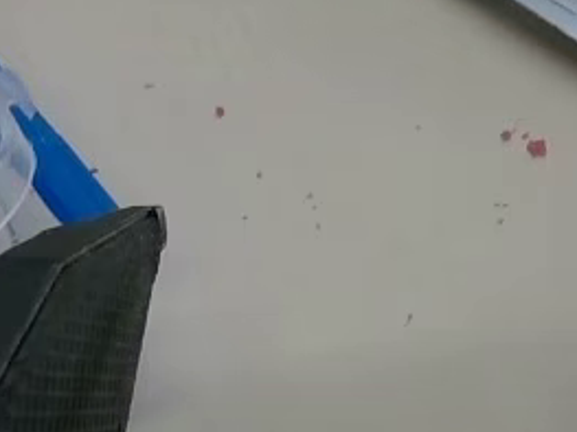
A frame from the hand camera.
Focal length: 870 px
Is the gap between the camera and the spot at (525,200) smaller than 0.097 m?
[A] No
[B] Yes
A
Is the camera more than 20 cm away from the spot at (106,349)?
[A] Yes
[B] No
B
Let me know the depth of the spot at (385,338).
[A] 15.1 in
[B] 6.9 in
B
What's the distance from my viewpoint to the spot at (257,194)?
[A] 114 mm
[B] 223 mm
B
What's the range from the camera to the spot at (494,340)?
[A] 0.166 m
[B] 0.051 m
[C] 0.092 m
A
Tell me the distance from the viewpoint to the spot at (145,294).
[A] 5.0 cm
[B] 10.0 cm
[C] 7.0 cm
B
